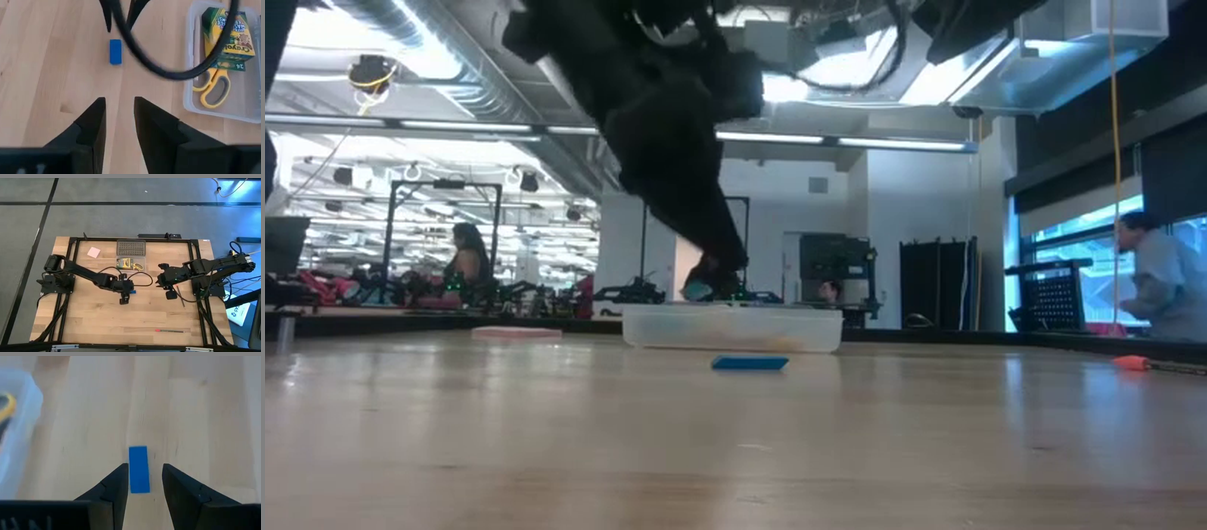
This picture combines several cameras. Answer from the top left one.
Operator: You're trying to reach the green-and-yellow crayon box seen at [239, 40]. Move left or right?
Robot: right
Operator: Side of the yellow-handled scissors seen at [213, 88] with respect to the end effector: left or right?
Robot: right
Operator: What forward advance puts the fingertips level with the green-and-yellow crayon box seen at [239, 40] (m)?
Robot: approximately 0.236 m
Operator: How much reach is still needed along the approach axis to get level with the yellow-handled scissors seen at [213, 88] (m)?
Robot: approximately 0.210 m
